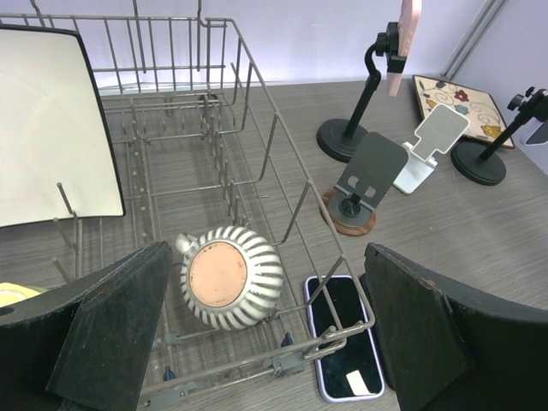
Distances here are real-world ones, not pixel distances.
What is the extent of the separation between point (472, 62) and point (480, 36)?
0.205 ft

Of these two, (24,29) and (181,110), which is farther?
(181,110)

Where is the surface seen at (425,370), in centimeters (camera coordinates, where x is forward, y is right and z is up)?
(9.1, 4.1, -4.5)

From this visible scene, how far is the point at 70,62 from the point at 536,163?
87.3 cm

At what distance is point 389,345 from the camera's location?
0.118 meters

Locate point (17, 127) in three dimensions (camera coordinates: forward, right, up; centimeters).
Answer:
(30.7, -23.8, 7.4)

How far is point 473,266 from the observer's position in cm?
52.6

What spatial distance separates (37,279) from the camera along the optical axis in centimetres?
38.8

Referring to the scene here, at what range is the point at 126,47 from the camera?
0.580 m

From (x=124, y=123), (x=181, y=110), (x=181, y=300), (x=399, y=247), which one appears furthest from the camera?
(x=181, y=110)

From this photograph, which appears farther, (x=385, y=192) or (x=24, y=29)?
(x=385, y=192)

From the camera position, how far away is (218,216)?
1.611ft

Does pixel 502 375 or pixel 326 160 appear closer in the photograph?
pixel 502 375

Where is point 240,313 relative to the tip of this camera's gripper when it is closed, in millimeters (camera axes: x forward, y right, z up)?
(151, -28, -77)

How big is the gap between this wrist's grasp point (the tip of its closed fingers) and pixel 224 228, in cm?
19.0

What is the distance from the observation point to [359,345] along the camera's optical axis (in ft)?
1.333

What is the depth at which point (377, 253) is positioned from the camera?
13.1 centimetres

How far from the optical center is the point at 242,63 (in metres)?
0.705

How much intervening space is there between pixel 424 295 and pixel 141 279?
90mm

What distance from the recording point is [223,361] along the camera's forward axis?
1.238 feet

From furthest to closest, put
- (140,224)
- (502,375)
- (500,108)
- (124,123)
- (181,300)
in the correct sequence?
(500,108), (124,123), (140,224), (181,300), (502,375)

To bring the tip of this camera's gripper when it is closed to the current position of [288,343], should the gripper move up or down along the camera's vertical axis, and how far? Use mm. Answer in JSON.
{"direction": "down", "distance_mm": 97}

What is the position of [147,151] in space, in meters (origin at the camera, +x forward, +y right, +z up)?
(0.536, -0.203, 0.089)

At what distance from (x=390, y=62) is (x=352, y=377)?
41.2cm

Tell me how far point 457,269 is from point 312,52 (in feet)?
1.760

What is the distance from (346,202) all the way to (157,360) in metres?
0.346

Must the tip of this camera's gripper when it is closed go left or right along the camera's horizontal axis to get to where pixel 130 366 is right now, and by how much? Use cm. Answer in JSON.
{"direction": "left", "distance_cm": 4.3}
